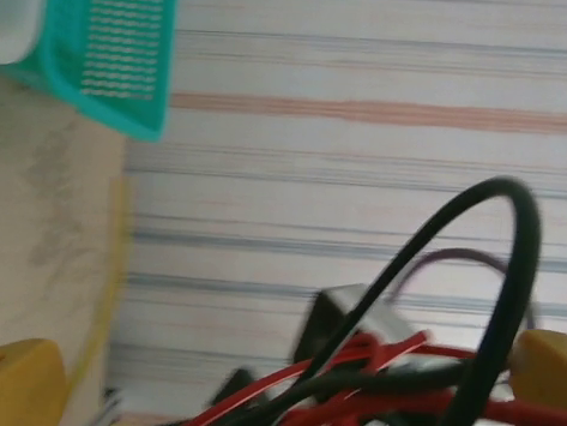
Q: What's the camera depth reading for the spot at (x=562, y=157) (centimetres)? Tell me briefly.
A: 74.6 centimetres or so.
Q: Do you think the spot at (x=381, y=370) or the spot at (x=530, y=372) is closer to the camera? Tell me briefly.
A: Should be the spot at (x=530, y=372).
Q: What is the depth value of the spot at (x=434, y=64) (centimetres)? Tell me briefly.
A: 75.2 centimetres, roughly.
Q: Tell me the distance from the viewpoint to the spot at (x=512, y=115). In centimetres, please. Tell me briefly.
A: Roughly 74.8 centimetres.
Q: depth from camera for the spot at (x=48, y=223)
In centimetres, please. Answer in a sentence.
A: It's about 50.6 centimetres away.
Q: depth from camera for the spot at (x=309, y=69)
In centimetres, please. Tell me briefly.
A: About 75.9 centimetres from the camera.
Q: How far is the spot at (x=381, y=370) from the spot at (x=530, y=372) (centimetres)? Tell me briefly.
A: Straight line: 6.7 centimetres.
